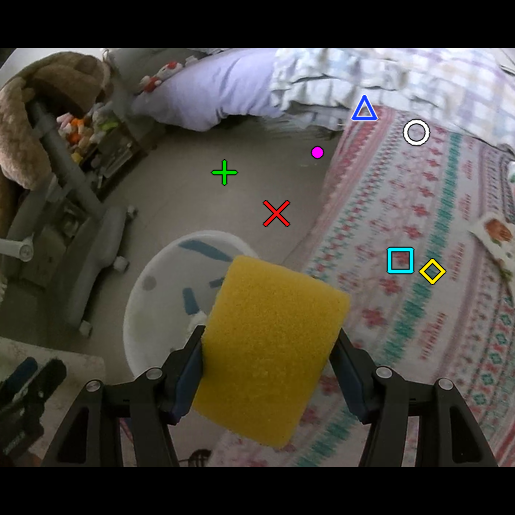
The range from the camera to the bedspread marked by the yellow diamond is 139 millimeters.
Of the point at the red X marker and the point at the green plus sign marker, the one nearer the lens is the point at the red X marker.
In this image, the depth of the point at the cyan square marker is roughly 153 millimeters.
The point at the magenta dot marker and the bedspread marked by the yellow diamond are 696 millimeters apart.
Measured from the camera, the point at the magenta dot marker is 716 millimeters away.
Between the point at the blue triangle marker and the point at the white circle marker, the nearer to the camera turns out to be the point at the white circle marker.
